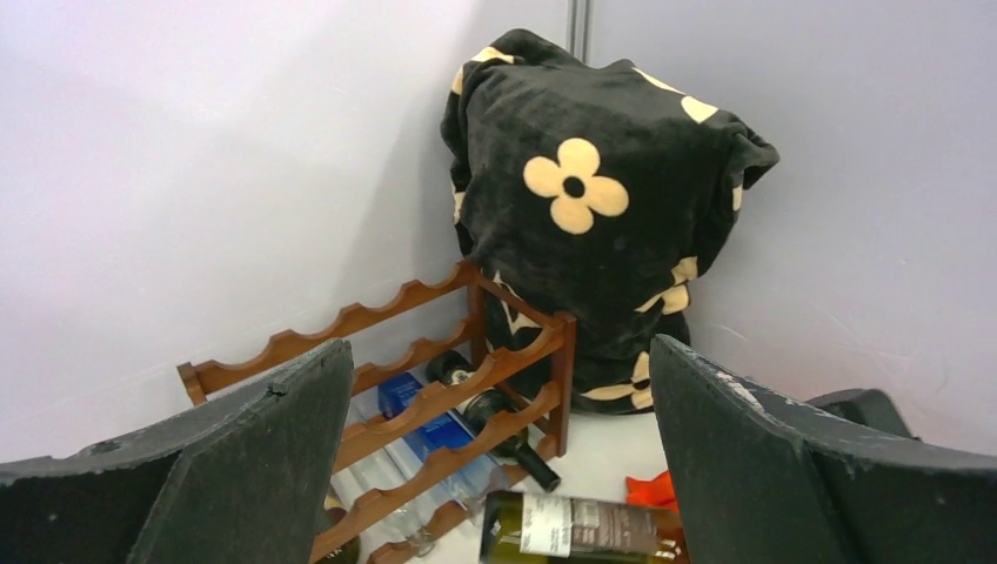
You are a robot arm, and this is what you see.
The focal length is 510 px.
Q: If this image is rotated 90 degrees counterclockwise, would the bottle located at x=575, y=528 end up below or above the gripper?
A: Above.
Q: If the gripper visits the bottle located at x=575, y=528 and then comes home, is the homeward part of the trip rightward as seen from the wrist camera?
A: No.
